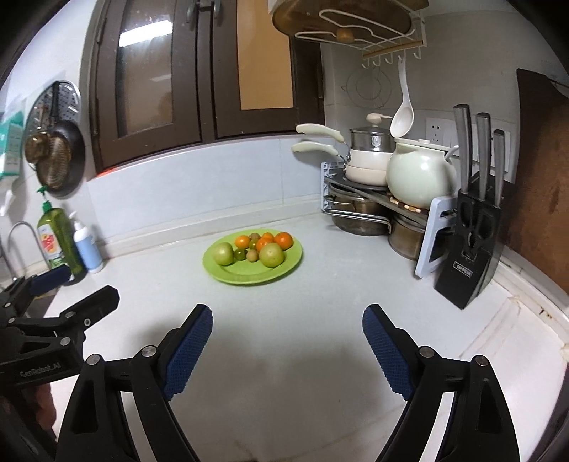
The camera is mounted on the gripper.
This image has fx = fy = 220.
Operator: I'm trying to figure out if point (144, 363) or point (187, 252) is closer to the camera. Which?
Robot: Point (144, 363).
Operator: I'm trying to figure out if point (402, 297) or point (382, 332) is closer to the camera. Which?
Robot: Point (382, 332).
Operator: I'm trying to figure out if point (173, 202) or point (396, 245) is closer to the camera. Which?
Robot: Point (396, 245).
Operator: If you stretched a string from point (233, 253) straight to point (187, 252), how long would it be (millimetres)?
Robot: 168 millimetres.
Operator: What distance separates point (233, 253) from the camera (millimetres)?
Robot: 457 millimetres.
